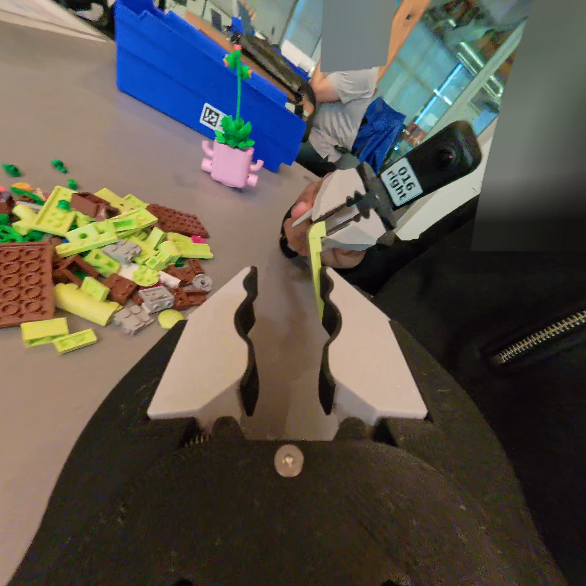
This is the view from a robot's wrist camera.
Pixel (305, 234) and pixel (82, 43): how much farther off is the second one in millimeters?
144
What's the z-distance of pixel (120, 5) from the camera in millimeters?
295
camera to pixel (24, 459) distance pls
Use millimeters.
99
